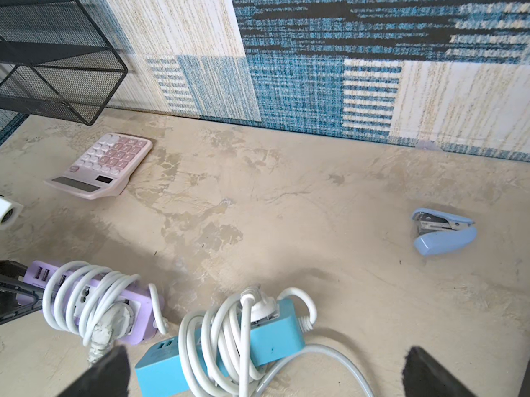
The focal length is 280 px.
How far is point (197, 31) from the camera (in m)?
0.41
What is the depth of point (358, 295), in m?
0.32
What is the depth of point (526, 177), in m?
0.34
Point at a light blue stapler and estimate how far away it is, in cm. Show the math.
Position in the image: (446, 231)
Endpoints: (443, 212), (446, 252)
Apparent span = sqrt((446 - 443)**2 + (252 - 212)**2) = 40 px
True span ~ 4.2 cm
Distance = focal length * true span / apparent span = 280 * 4.2 / 40 = 29.4 cm
